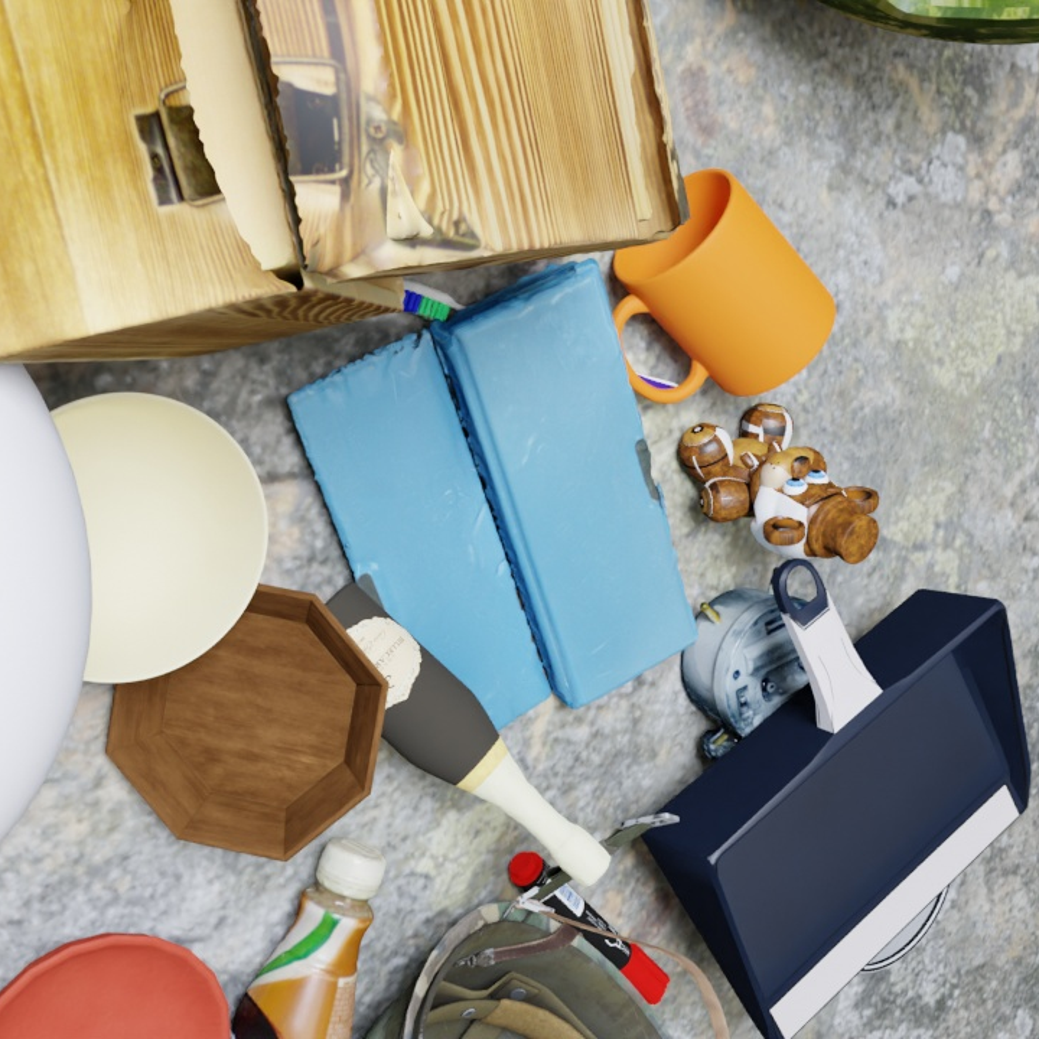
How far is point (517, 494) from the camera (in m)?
0.67
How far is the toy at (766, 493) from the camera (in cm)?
73.5
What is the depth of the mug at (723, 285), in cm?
70.3
